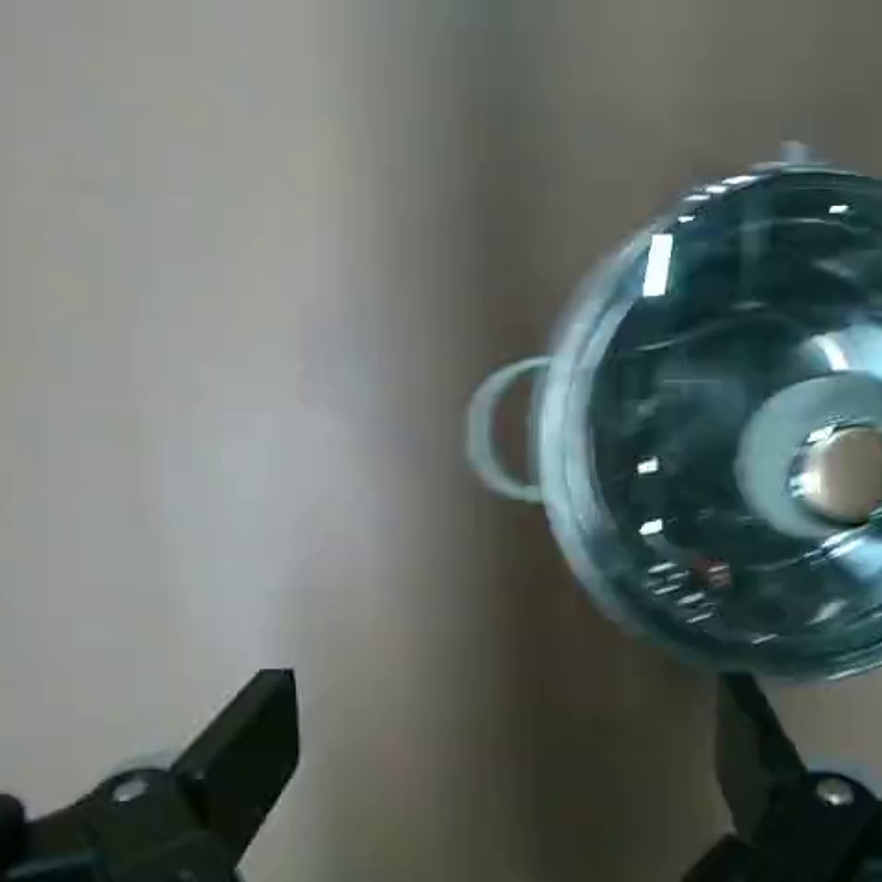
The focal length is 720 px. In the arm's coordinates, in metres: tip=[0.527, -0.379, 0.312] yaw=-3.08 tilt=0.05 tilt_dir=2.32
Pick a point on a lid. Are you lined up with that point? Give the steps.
Lid: at (796, 405)
Going straight down, the gripper lands at: (528, 450)
Gap right in the image ~ 0.105 m
Gap up in the image ~ 0.047 m
Image right, in the arm's axes = (cos(yaw), sin(yaw)) = (cos(-3.08), sin(-3.08)) = (-0.998, -0.062)
Image up, in the arm's axes = (-sin(yaw), cos(yaw)) = (0.062, -0.998)
Move = gap right * image right + gap up * image up = 0.105 * (-0.998, -0.062) + 0.047 * (0.062, -0.998) = (-0.102, -0.053) m
New position = tip + move = (0.527, -0.379) + (-0.102, -0.053) = (0.425, -0.432) m
Distance to move = sqrt((-0.102)**2 + (-0.053)**2) = 0.115 m
Lined up (within 0.02 m)? 0.115 >= 0.02, so no
